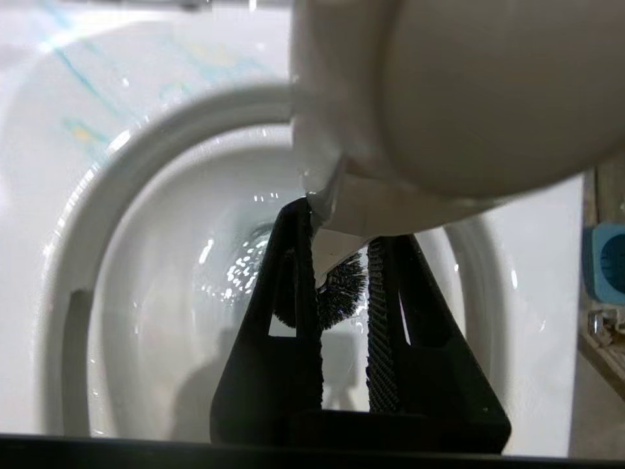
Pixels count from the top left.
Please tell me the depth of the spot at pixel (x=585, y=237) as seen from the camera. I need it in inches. Looks like 22.0 inches.
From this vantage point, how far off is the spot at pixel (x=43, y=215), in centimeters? 24.1 centimeters.
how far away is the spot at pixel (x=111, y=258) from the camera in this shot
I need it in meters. Maybe 0.301 meters.
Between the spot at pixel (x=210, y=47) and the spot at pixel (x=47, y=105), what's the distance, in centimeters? Looks like 10.4 centimeters.
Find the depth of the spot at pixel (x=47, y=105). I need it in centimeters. 24.5 centimeters.
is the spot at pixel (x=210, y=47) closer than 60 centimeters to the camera Yep
